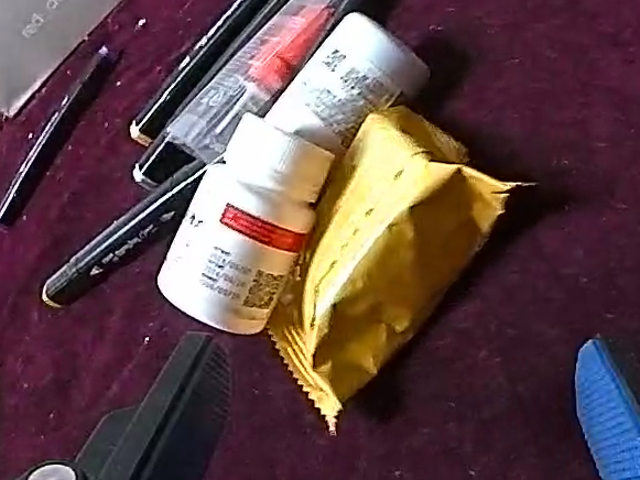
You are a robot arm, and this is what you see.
The span of the yellow packet along its longest direction is eight centimetres.
The depth of the yellow packet is sixteen centimetres.
From where the picture was taken, the white bottle at (252,211) is about seventeen centimetres away.
The true width of the yellow packet is four centimetres.
